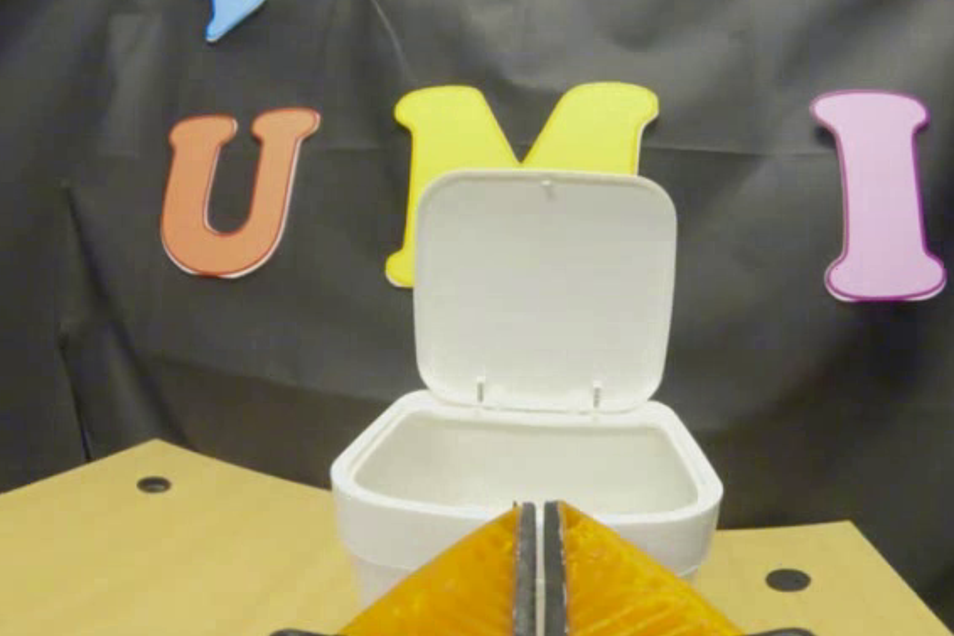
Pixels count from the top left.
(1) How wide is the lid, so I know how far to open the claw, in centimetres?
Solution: 18.4 centimetres
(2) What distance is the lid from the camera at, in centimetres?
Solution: 38.0 centimetres
